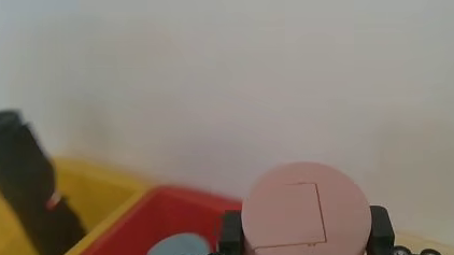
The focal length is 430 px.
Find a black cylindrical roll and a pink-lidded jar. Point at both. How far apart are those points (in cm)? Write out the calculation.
Black cylindrical roll: at (3, 143), depth ~ 34.0 cm
Pink-lidded jar: at (304, 212), depth ~ 16.1 cm
Offset in the image plane ~ 23.6 cm
Depth offset = 34.0 - 16.1 = 17.9 cm
Total distance = sqrt(offset in the image plane**2 + depth offset**2) = sqrt(23.6**2 + 17.9**2) = 29.6 cm
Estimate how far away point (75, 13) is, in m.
0.366
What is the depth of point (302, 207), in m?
0.162
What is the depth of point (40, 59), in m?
0.426
